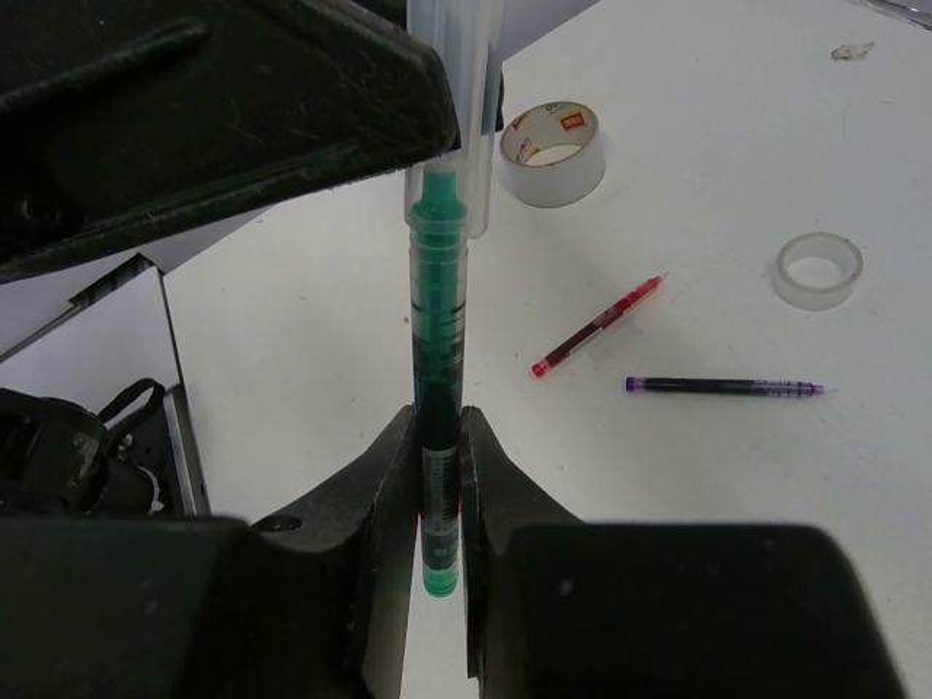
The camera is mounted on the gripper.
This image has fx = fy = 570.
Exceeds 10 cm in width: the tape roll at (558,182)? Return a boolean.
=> false
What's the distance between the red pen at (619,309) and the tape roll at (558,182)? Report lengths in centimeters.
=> 12.7
